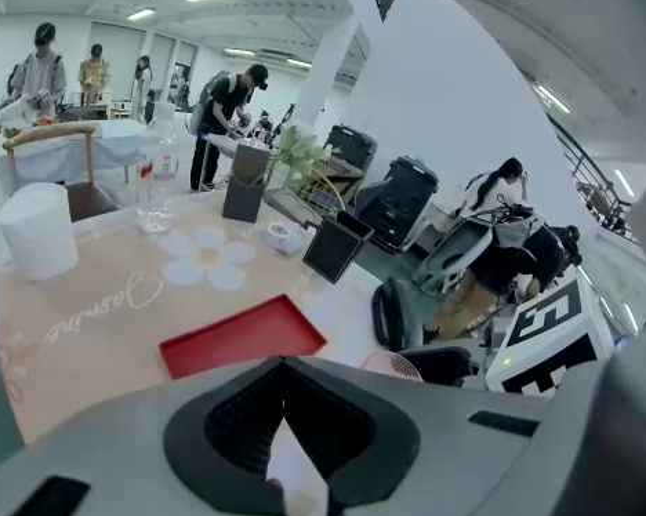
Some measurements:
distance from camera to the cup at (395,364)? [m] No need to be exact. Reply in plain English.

The range from the camera to the cup at (395,364) is 0.21 m.

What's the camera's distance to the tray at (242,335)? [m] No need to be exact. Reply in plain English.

Seen from the camera, the tray at (242,335) lies at a depth of 0.25 m.

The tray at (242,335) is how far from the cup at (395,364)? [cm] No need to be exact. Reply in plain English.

The segment joining the cup at (395,364) and the tray at (242,335) has a length of 19 cm.

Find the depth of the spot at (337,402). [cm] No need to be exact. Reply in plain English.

From the lens, the spot at (337,402) is about 7 cm away.

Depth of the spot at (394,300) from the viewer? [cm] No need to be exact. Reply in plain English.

From the lens, the spot at (394,300) is about 41 cm away.

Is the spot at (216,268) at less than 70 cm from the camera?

yes

